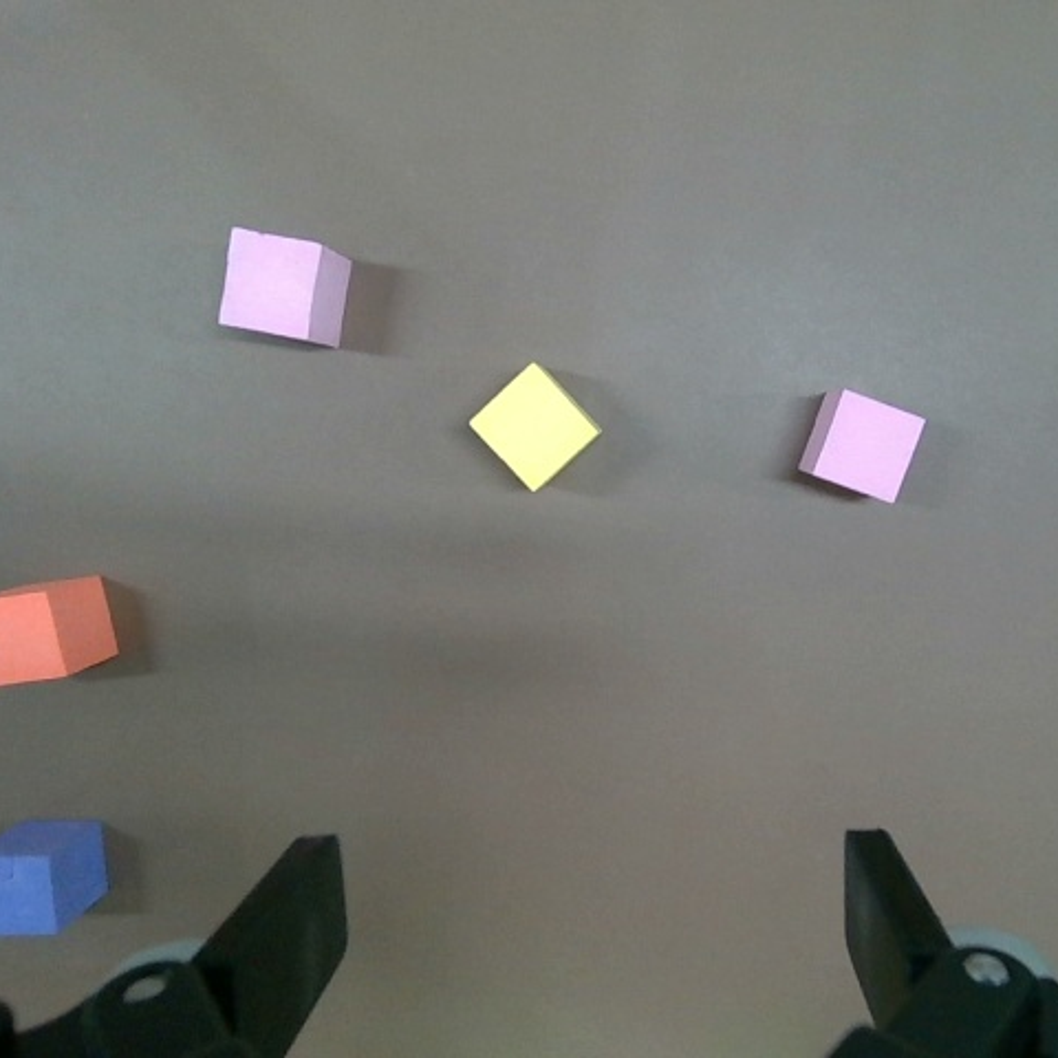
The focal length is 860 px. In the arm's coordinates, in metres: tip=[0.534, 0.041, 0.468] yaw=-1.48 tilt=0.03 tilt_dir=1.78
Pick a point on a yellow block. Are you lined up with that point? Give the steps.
Yellow block: pixel (532, 424)
Spot straight below the gripper: (648, 536)
Gap right in the image ≈ -0.075 m
Gap up in the image ≈ 0.083 m
Image right, in the arm's axes = (cos(yaw), sin(yaw)) = (cos(-1.48), sin(-1.48)) = (0.091, -0.996)
Image up, in the arm's axes = (-sin(yaw), cos(yaw)) = (0.996, 0.091)
Move = gap right * image right + gap up * image up = -0.075 * (0.091, -0.996) + 0.083 * (0.996, 0.091) = (0.076, 0.082) m
Goal = tip + move = (0.534, 0.041) + (0.076, 0.082) = (0.610, 0.123) m
Length of the move = sqrt(0.076^2 + 0.082^2) = 0.112 m
Lined up (within 0.02 m)? 0.112 >= 0.02, so no
